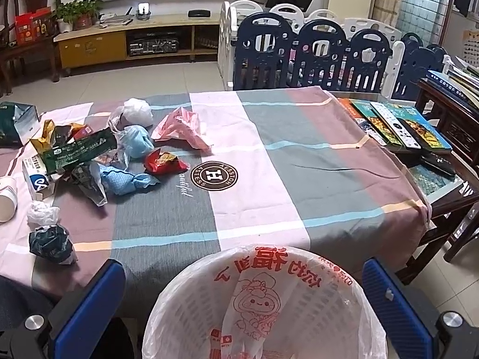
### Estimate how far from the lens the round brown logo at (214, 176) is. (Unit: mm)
504 mm

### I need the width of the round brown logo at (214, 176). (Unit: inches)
3.2 in

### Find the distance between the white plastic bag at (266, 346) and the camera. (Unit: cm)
43.3 cm

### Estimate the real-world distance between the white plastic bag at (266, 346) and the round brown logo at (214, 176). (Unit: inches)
12.4 in

